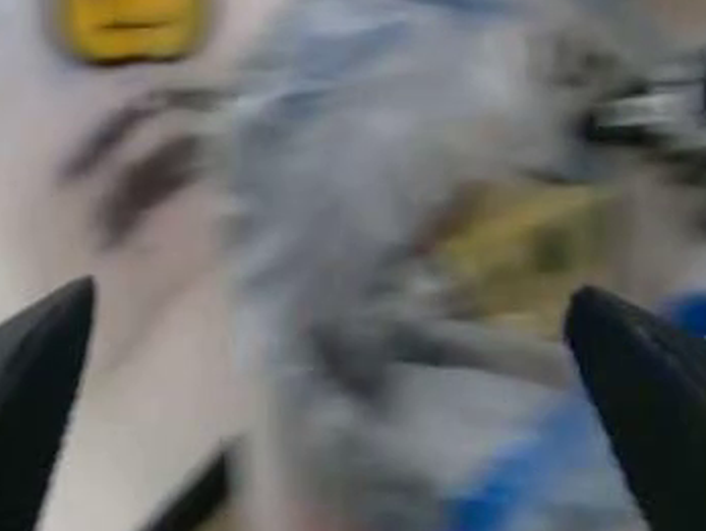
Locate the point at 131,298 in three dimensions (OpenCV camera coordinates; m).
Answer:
(-0.184, 0.020, 0.531)

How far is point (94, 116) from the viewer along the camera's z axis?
0.472m

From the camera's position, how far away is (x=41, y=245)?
459 millimetres

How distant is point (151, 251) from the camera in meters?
0.535

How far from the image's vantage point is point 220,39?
1.526ft

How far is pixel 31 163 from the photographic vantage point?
44.2 cm

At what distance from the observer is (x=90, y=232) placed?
489 mm

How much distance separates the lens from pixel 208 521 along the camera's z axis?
2.227 ft

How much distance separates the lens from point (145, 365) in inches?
22.63

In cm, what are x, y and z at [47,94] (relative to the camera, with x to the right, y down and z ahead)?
(-21.1, -8.9, 44.1)

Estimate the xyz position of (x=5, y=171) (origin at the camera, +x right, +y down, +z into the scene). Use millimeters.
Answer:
(-236, -48, 426)

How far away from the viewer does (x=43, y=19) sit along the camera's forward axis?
428 mm
